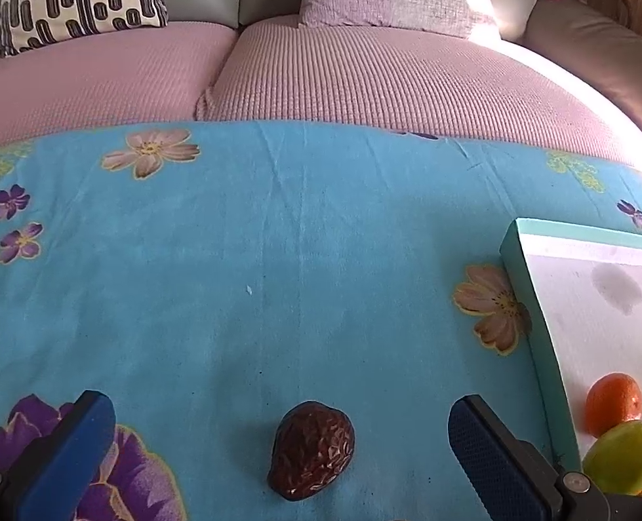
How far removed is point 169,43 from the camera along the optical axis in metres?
0.59

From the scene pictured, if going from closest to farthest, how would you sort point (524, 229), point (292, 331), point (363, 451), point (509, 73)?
point (363, 451)
point (292, 331)
point (524, 229)
point (509, 73)

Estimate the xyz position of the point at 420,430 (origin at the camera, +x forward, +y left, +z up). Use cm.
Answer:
(18.5, -5.1, -8.4)

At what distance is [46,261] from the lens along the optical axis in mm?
234

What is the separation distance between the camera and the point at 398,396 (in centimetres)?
19.8

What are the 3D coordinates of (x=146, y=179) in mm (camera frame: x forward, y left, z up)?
(302, 141, 68)

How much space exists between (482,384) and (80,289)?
0.25m

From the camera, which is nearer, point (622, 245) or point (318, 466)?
point (318, 466)

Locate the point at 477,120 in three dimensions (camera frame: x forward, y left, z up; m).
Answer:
(0.450, -0.196, 0.171)

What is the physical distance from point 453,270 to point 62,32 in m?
0.82

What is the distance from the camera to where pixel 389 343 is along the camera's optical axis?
0.724 ft

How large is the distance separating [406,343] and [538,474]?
0.15m

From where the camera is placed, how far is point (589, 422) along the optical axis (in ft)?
0.58

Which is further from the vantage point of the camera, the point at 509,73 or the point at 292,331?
the point at 509,73

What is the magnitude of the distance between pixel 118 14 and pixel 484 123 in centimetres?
68.5

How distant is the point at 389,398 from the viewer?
19.7 cm

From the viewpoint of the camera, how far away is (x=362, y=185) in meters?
0.32

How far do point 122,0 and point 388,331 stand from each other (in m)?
0.79

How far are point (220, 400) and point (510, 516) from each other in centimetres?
15.0

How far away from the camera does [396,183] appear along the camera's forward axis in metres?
0.32

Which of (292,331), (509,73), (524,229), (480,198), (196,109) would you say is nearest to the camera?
(292,331)

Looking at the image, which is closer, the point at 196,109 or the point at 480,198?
the point at 480,198

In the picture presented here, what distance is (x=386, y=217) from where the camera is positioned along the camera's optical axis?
0.29m
